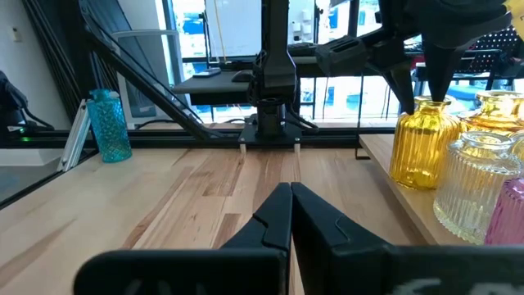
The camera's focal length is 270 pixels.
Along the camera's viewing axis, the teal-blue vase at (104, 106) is 48.2 centimeters out.
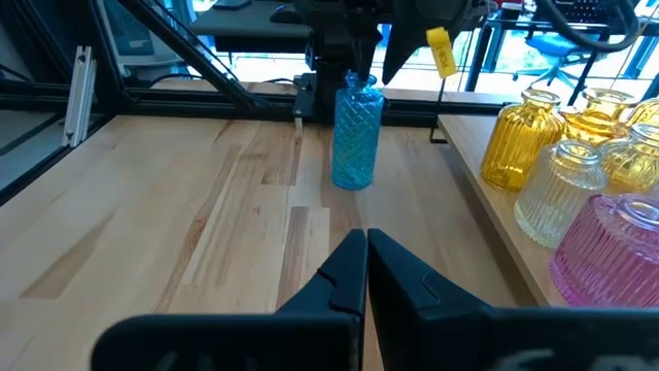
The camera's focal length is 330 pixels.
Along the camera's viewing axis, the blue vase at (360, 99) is 35.5 centimeters out.
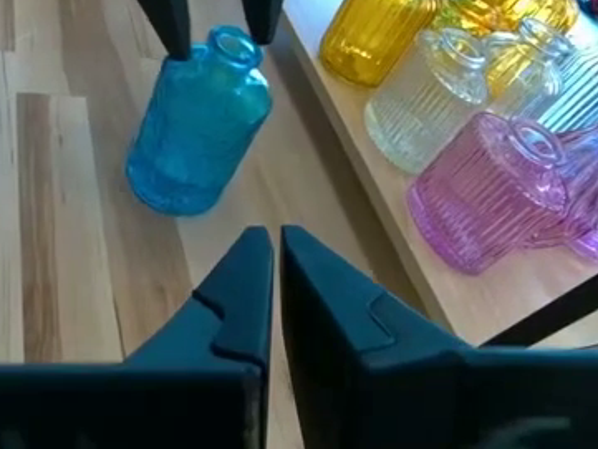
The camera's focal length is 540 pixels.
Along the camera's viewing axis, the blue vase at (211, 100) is 26.8 centimeters out.
